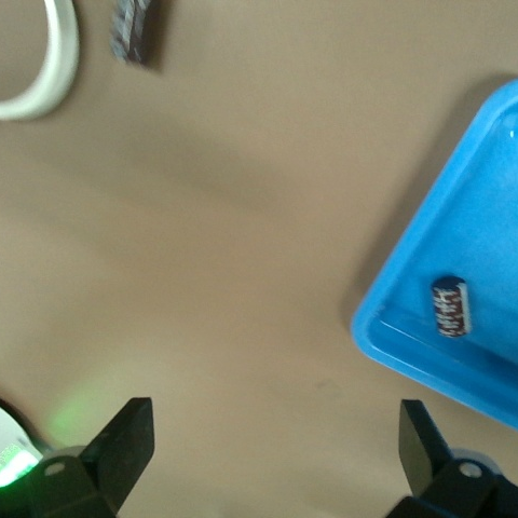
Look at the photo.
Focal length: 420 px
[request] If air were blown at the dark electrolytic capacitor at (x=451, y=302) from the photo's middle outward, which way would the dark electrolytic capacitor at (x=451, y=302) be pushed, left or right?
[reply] right
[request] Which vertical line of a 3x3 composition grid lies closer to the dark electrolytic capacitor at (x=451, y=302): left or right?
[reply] right
